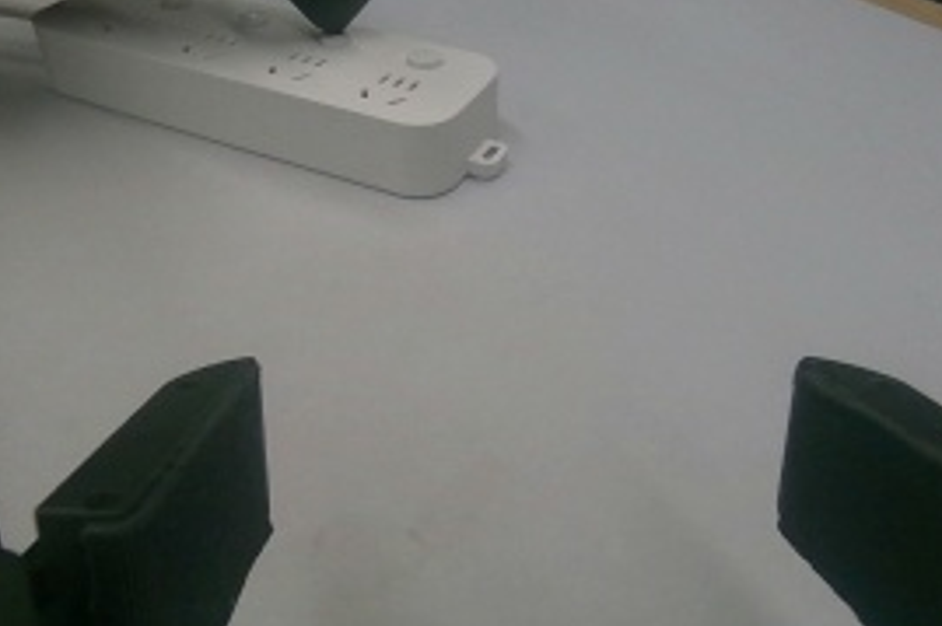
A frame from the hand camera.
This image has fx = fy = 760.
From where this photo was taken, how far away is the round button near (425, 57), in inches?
Roughly 12.0 in.
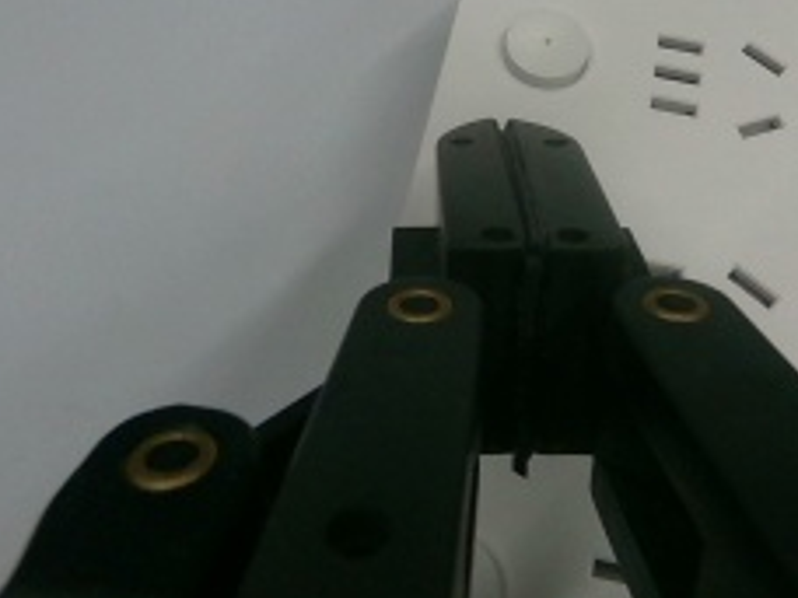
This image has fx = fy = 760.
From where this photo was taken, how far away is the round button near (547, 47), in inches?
Roughly 5.2 in.
